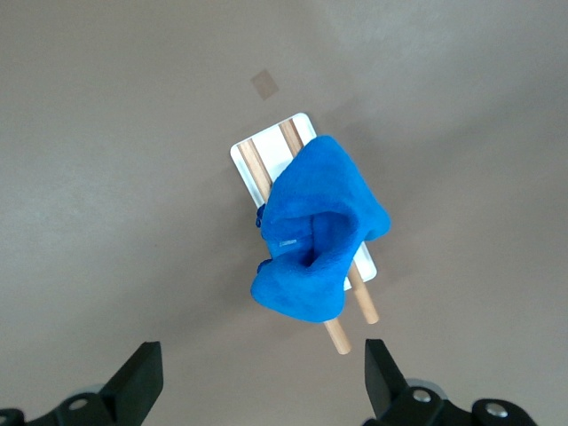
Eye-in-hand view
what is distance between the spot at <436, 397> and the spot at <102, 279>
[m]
0.475 m
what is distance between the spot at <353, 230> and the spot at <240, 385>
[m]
0.376 m
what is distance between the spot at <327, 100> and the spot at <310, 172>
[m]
0.176 m
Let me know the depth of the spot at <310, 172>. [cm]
28.4 cm
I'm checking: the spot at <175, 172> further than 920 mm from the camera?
No
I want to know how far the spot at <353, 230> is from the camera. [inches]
10.3 in
